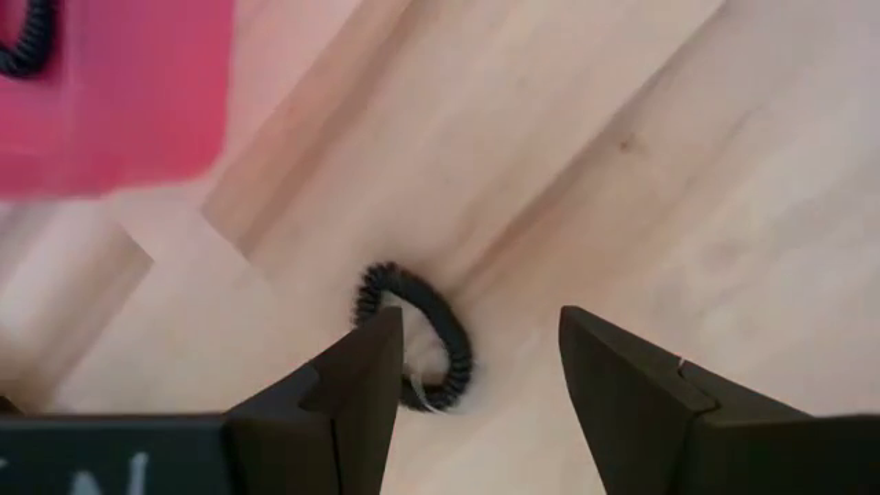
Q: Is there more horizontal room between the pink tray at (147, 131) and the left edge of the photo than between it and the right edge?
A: no
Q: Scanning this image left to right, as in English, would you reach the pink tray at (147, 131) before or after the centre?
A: before
